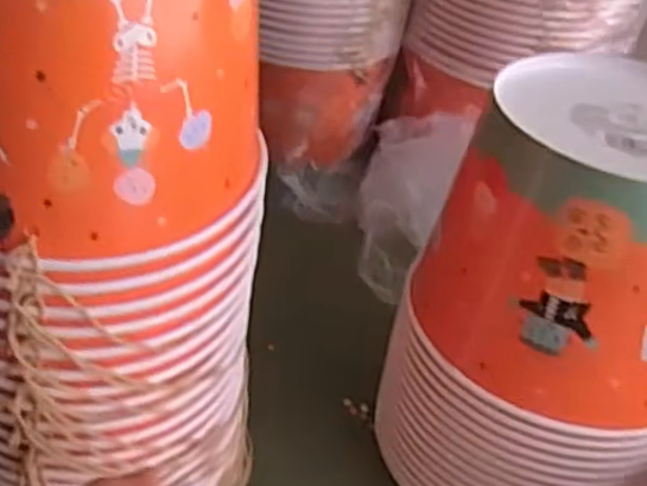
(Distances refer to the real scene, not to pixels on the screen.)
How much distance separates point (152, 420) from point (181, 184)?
0.12 metres

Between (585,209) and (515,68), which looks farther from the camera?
(515,68)

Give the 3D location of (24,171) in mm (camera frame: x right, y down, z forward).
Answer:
(-106, -25, 269)

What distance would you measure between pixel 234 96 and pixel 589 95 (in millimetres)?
206

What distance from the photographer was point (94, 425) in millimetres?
345

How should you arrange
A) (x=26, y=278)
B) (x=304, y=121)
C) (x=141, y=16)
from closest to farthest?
(x=141, y=16)
(x=26, y=278)
(x=304, y=121)

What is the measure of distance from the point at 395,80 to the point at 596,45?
17.1cm

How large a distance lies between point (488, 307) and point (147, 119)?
8.17 inches

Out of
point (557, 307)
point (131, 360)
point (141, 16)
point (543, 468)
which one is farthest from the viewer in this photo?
point (543, 468)

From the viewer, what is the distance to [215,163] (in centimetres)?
30.9

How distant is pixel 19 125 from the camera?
260mm

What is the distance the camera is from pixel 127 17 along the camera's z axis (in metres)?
0.25

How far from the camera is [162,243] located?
305 millimetres

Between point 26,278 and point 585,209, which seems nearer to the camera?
point 26,278

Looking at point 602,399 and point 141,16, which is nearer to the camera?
point 141,16

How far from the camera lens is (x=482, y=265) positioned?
0.40 m

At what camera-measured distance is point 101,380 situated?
33.0cm

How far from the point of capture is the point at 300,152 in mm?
697

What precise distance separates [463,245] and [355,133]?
31.3 centimetres

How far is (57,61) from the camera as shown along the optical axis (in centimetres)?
25.1

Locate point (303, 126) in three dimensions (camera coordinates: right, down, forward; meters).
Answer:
(-0.019, -0.101, 0.691)

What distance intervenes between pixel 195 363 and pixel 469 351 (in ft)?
0.47

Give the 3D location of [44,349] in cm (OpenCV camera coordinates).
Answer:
(-11.2, 4.3, 31.3)
